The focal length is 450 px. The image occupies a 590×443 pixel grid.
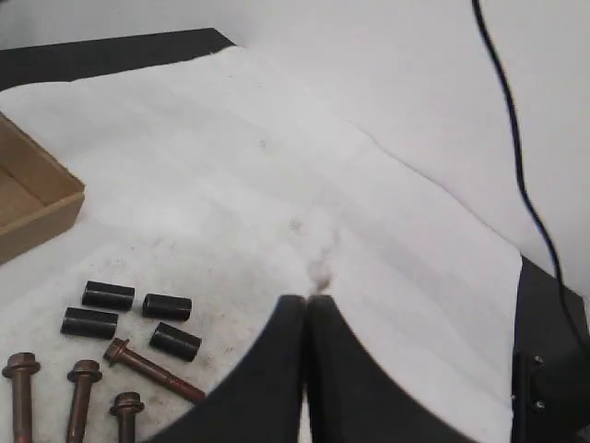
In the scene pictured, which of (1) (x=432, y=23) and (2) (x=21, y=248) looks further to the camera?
(1) (x=432, y=23)

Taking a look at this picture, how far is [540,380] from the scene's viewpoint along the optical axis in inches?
19.03

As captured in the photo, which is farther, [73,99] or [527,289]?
[527,289]

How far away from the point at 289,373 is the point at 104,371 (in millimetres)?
274

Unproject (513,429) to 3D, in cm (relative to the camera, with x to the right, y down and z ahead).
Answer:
(21.0, 22.0, 44.3)

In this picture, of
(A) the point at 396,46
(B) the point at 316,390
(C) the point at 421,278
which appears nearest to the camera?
(B) the point at 316,390

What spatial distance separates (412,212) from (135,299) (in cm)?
42.1

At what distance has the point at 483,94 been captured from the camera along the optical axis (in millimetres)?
621

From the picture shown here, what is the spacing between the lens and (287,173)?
585mm

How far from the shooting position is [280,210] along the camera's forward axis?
0.522 m

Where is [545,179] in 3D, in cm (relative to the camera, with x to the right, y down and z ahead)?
(34.1, -3.0, 62.8)

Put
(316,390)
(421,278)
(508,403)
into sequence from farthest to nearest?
(421,278) > (508,403) > (316,390)

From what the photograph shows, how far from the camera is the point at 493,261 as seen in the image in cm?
65.7

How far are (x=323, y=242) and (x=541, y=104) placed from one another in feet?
1.110

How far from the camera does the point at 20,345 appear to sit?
0.296 meters

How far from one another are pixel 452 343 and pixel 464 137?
305 mm

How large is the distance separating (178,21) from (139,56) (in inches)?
9.07

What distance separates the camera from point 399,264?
0.556 m

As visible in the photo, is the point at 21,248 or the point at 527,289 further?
the point at 527,289

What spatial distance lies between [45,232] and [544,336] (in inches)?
22.20

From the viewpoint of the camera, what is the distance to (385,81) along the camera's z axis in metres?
0.680

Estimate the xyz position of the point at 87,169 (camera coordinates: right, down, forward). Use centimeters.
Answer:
(-19.6, -3.0, 43.0)

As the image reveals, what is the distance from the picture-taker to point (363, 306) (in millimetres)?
473
